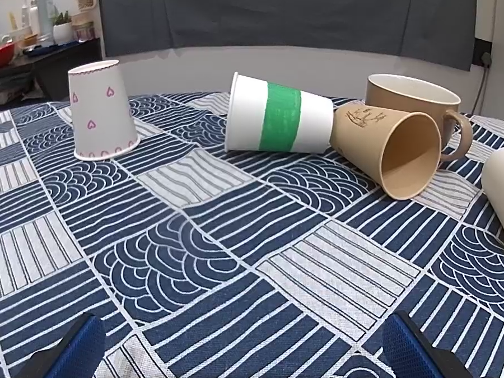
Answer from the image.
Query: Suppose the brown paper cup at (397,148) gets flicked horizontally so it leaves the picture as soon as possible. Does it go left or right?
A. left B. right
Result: B
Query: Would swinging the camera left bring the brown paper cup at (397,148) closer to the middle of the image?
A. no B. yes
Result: A
